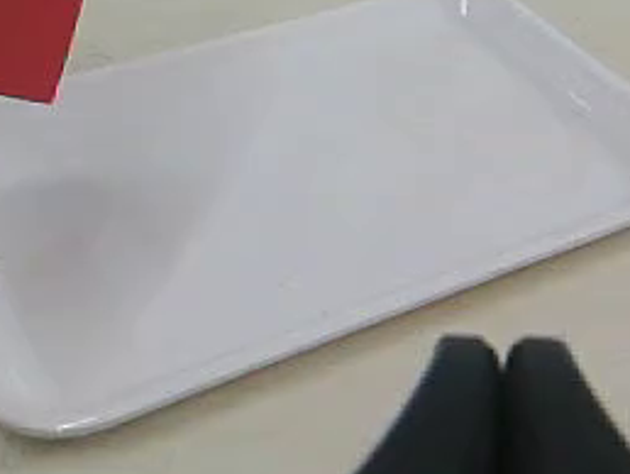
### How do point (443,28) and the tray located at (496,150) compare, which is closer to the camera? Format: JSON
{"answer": "tray located at (496,150)"}

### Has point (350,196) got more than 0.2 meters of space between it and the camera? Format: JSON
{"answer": true}

